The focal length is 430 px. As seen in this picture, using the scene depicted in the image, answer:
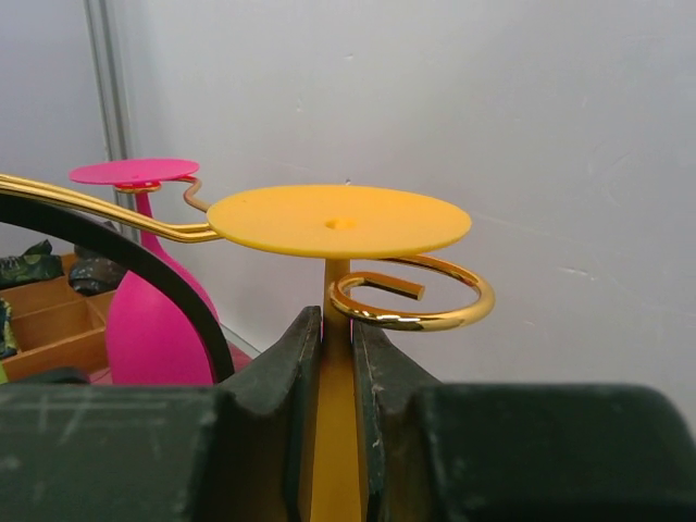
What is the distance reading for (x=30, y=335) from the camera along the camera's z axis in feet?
1.608

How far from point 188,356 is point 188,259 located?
1.220ft

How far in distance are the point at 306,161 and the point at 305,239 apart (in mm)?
318

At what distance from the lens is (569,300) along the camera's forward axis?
267 mm

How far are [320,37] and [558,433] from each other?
386 millimetres

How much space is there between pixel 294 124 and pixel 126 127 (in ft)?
1.308

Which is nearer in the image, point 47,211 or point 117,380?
point 47,211

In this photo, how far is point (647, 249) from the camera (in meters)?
0.231

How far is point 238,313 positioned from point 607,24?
1.572ft

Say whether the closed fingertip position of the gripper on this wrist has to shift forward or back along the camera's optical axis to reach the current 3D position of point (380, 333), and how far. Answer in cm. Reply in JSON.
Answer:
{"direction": "back", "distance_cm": 3.2}

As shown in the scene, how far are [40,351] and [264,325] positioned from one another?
232mm

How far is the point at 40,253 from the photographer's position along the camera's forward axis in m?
0.562

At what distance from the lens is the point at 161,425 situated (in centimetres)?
3.3

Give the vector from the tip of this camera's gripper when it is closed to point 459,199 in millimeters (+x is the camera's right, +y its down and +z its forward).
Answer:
(86, -65, 154)

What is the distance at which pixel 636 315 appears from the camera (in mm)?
242

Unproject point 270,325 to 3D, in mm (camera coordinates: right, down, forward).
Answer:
(-87, 72, 519)

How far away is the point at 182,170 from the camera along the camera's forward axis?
26.2 cm

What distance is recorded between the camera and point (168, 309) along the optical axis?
0.277 metres

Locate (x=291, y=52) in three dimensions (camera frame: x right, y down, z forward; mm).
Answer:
(-45, -193, 384)

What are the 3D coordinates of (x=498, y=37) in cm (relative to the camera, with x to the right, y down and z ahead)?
(9.6, -14.0, 26.0)

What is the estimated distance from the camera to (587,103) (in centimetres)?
23.5

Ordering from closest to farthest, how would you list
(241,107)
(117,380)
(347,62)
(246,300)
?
(117,380) → (347,62) → (241,107) → (246,300)

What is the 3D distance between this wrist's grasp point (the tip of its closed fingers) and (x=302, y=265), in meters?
0.300

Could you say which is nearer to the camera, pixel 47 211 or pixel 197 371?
pixel 47 211

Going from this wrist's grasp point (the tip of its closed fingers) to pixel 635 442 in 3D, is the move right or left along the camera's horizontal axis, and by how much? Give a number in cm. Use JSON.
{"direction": "right", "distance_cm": 2.4}

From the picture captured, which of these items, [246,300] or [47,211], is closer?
[47,211]

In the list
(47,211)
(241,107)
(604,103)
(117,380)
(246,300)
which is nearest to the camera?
(47,211)
